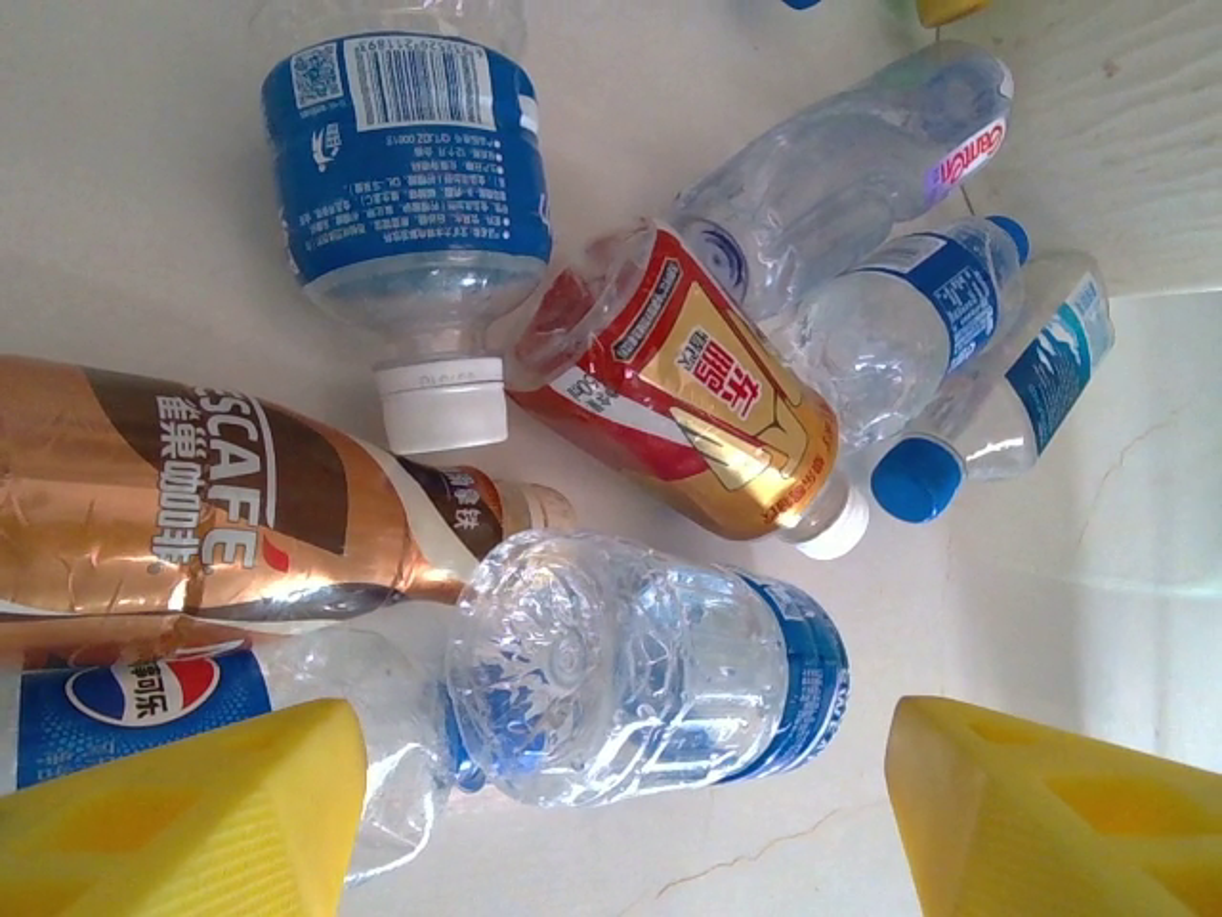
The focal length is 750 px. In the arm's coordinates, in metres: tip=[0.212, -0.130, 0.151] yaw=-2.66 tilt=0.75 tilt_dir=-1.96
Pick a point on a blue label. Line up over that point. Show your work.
Blue label: at (86, 717)
Spot straight below the gripper: (380, 612)
Offset right in the image ≈ -0.057 m
Offset up in the image ≈ -0.011 m
Image right, in the arm's axes = (cos(yaw), sin(yaw)) = (cos(-2.66), sin(-2.66)) = (-0.886, -0.463)
Image up, in the arm's axes = (-sin(yaw), cos(yaw)) = (0.463, -0.886)
Move = offset right * image right + offset up * image up = -0.057 * (-0.886, -0.463) + (-0.011) * (0.463, -0.886) = (0.045, 0.036) m
Target = tip + move = (0.212, -0.130) + (0.045, 0.036) = (0.257, -0.094) m
Distance to move = sqrt(0.045^2 + 0.036^2) = 0.058 m
Lined up already (within 0.02 m)? 0.058 >= 0.02, so no
